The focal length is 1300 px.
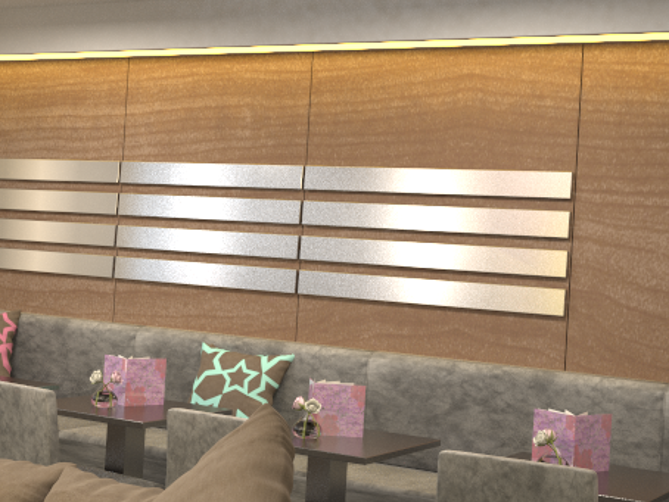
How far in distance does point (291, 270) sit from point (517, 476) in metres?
2.15

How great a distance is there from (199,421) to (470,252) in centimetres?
156

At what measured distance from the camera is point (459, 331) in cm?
476

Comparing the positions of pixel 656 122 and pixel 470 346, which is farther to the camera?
pixel 470 346

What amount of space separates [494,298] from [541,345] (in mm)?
233

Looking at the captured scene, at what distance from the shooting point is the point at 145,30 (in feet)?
17.2

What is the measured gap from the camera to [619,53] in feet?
14.8

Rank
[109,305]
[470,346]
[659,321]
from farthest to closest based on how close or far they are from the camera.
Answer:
[109,305] > [470,346] > [659,321]

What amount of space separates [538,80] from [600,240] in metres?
0.61

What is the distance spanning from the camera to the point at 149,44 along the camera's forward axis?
206 inches

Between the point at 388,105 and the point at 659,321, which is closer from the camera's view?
the point at 659,321

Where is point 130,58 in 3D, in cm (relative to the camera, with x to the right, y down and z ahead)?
(-87, -82, 550)

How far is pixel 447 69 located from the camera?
480 cm

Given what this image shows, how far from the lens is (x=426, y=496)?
13.7 ft

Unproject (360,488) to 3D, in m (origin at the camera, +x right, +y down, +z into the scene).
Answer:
(0.08, 0.78, 4.30)

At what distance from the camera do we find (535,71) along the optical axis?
15.2ft

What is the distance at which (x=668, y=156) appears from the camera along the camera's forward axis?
4.42 meters

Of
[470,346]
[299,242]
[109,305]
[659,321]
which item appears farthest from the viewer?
[109,305]

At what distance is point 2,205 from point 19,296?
1.39ft

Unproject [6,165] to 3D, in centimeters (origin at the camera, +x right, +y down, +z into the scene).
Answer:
(-148, -39, 580)

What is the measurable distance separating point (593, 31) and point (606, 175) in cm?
50

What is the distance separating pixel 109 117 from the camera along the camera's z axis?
555 centimetres
